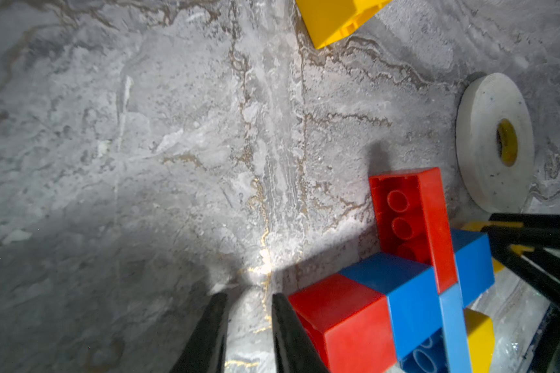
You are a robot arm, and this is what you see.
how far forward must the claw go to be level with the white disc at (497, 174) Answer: Around 4.4 in to go.
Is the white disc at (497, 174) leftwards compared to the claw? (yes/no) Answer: no
